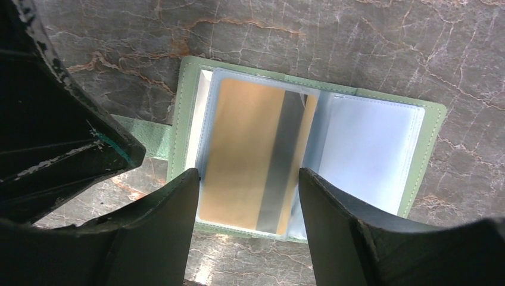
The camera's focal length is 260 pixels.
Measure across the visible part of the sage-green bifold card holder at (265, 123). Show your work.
Actual size ~ 16.6 cm
Edges: (169, 137), (419, 185)
Apparent size = sqrt((419 - 169)**2 + (185 - 137)**2) = 255 px
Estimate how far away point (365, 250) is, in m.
0.063
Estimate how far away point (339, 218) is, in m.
0.082
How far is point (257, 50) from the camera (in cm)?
14.7
